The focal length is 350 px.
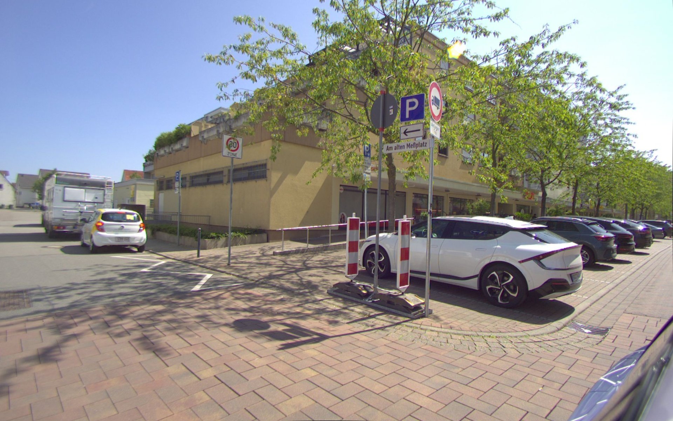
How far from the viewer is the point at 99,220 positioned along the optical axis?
37.9 feet

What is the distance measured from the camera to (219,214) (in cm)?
1842

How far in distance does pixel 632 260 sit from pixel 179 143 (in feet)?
79.3

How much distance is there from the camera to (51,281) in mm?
7087

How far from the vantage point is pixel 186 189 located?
2204 cm

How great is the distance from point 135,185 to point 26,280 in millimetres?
39366

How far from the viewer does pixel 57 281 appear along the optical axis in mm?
7189

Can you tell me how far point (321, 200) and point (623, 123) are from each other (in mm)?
18106

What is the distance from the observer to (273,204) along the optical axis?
584 inches

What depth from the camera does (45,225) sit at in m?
17.8

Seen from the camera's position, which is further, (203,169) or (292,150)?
(203,169)

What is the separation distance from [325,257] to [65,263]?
287 inches

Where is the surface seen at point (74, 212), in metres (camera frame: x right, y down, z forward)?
(-11.16, 0.23, 15.07)

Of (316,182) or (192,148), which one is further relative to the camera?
(192,148)

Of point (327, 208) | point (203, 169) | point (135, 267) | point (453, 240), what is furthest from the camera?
point (203, 169)

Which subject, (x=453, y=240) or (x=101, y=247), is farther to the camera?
(x=101, y=247)

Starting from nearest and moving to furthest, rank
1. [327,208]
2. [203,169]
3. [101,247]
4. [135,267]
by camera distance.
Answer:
[135,267], [101,247], [327,208], [203,169]

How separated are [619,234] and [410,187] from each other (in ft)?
34.4

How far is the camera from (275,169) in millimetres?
14897

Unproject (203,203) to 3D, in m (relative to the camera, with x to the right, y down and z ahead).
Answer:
(-7.43, -0.16, 20.05)

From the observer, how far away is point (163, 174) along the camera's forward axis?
25600 mm

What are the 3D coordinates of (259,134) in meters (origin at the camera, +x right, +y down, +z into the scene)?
(-3.19, -3.05, 15.38)

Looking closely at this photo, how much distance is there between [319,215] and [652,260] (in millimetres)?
13648
